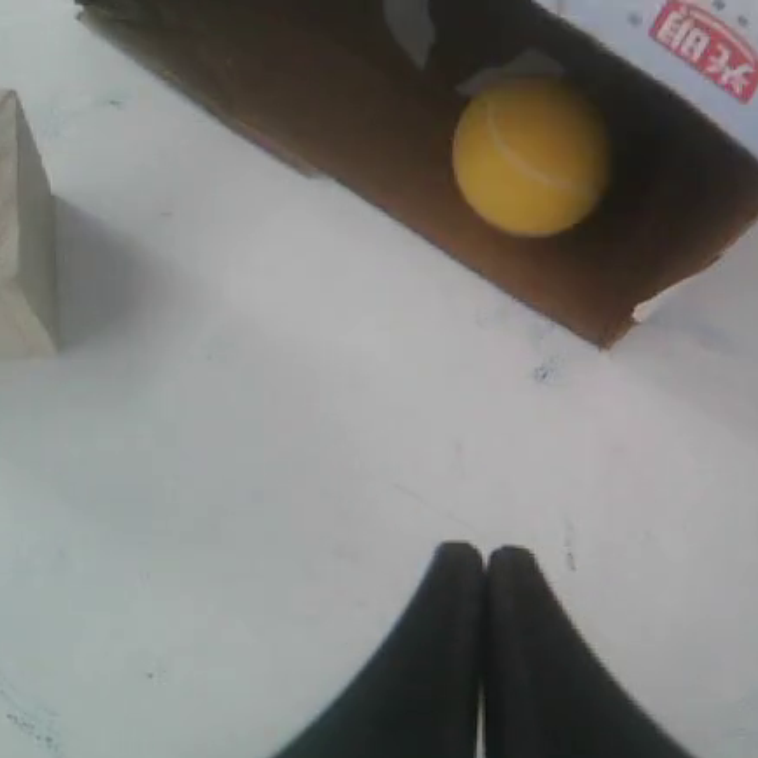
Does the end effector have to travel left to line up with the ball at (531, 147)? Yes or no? no
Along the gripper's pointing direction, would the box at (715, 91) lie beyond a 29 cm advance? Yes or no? no
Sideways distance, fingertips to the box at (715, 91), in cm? It's 6.0 cm right.
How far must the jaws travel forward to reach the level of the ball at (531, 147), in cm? Approximately 20.5 cm.
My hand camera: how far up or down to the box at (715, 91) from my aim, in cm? Jog 6.4 cm up.
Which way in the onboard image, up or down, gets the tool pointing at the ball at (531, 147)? Shift up.
